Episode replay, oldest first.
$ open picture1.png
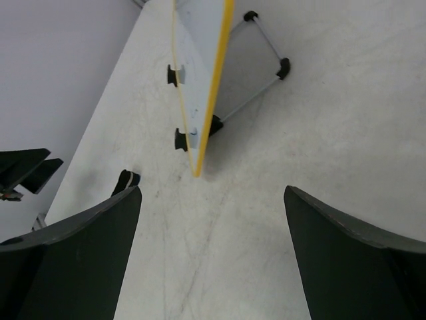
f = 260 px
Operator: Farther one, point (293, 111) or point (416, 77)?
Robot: Point (293, 111)
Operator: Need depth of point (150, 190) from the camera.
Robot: 40.8 cm
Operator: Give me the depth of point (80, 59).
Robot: 74.2 cm
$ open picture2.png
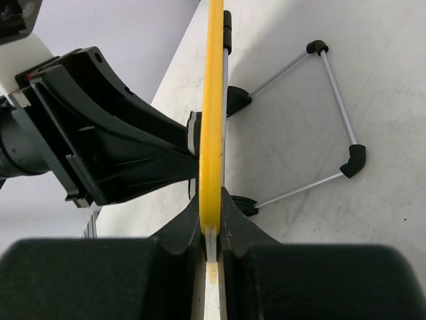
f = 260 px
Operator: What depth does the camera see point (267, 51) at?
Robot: 34.1 cm
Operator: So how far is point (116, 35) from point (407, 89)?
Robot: 68.9 cm
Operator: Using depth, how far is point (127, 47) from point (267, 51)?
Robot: 49.4 cm
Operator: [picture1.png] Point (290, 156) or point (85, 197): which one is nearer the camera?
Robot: Point (290, 156)
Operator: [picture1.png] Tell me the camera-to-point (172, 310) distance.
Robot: 29.1 cm
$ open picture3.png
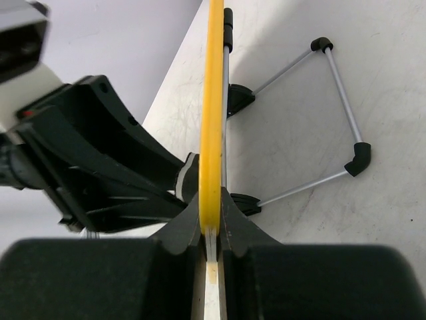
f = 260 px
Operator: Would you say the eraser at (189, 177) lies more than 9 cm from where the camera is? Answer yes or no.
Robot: Yes
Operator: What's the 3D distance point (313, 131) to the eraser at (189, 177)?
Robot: 12.5 cm
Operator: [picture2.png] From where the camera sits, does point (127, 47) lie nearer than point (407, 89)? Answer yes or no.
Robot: No
